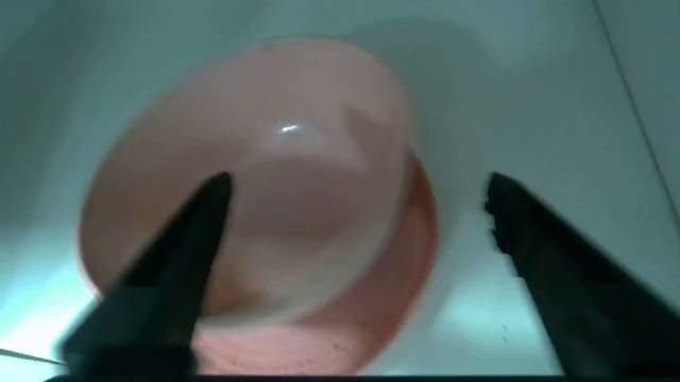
the surface at (615, 52) vs the surface at (233, 25) closest = surface at (615, 52)
the surface at (517, 154) distance to camera (m) = 0.169
depth reading for the surface at (497, 96) (m) = 0.191
d(the surface at (233, 25), the surface at (497, 96)) (m) = 0.239
distance from camera to the surface at (169, 70) (m) = 0.303
depth at the surface at (551, 88) (m) = 0.183
